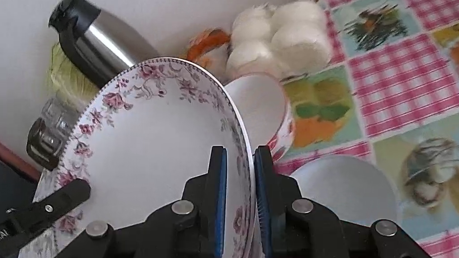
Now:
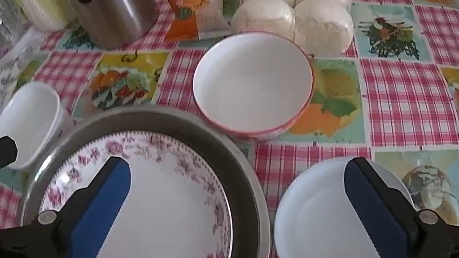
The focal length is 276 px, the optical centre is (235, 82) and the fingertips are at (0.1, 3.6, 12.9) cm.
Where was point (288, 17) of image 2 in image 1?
[265, 53]
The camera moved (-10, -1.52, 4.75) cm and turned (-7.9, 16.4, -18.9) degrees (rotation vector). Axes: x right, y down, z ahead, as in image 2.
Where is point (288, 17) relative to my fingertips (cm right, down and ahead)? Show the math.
Same point in image 1: (265, 53)
Lens distortion: small
Corrected for the turn = (265, 53) rotated by (7.9, -16.4, 18.9) degrees = (201, 12)
Parallax in x = 201 − 288 = -87 px
Pixels from centre = 201 − 235 = -34 px
Depth = (focal length × move right − pixels from centre × move ahead) ÷ parallax = (276 × (-10) − (-34) × 4.75) ÷ (-87) = (-2760 − (-161.5)) ÷ (-87) = -2598.5 ÷ (-87) = 29.9 cm
Right of the camera ≈ 5.9 cm
Down from the camera ≈ -7.3 cm
From the fingertips = (right, down, depth) − fingertips = (5.9, -7.3, 29.9) − (0.1, 3.6, 12.9) = (5.8, -10.9, 17.0) cm
Would the fingertips close on that exact spot? no
